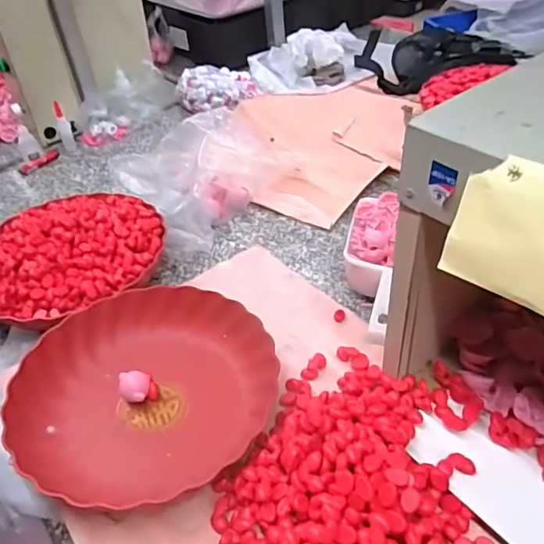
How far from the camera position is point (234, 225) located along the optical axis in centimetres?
73.5

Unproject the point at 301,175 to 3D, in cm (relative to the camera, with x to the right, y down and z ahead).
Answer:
(4.5, -14.9, 79.5)

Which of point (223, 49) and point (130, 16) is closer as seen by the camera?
point (130, 16)

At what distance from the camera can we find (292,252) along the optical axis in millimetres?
683

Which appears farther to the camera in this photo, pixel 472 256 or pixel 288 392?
pixel 288 392

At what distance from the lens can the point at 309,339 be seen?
22.23 inches

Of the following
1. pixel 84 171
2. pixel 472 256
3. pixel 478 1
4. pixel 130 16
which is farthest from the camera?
pixel 478 1

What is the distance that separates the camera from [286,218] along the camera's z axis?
741mm

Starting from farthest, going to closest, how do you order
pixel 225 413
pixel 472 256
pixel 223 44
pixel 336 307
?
pixel 223 44, pixel 336 307, pixel 225 413, pixel 472 256

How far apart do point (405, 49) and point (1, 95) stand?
2.740 ft

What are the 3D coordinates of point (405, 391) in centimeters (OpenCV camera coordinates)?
(12.3, 11.0, 47.5)

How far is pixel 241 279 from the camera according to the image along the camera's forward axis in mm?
645

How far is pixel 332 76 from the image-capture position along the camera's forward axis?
1.102 meters

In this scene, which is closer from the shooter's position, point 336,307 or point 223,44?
point 336,307

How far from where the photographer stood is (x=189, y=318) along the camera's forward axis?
1.859ft

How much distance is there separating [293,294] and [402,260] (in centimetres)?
23.9

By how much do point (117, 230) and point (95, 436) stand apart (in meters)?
0.255

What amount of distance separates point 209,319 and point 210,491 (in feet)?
0.600

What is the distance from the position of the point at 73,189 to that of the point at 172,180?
208 millimetres

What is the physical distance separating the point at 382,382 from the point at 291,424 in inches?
3.99

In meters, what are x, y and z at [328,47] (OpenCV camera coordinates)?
(0.118, -0.468, 1.074)

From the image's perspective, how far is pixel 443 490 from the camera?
40.8 cm

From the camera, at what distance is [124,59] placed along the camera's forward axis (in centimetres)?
102.4
